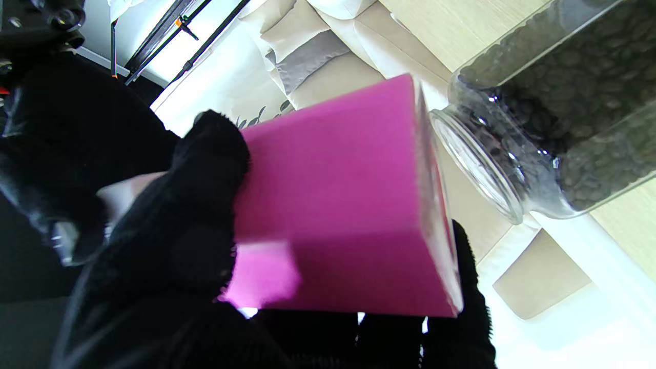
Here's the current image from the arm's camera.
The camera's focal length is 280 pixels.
Is the spot at pixel column 123, row 289 or is the spot at pixel column 641, row 172 the farther one from the camera? Answer in a sentence. -> The spot at pixel column 641, row 172 is the more distant one.
Which is farther out, the spot at pixel column 372, row 181 or the spot at pixel column 294, row 79? Answer in a sentence. -> The spot at pixel column 294, row 79 is the more distant one.
Which has more distance from the camera: the spot at pixel column 272, row 311 or the spot at pixel column 485, row 99? Answer in a sentence. -> The spot at pixel column 485, row 99 is the farther one.
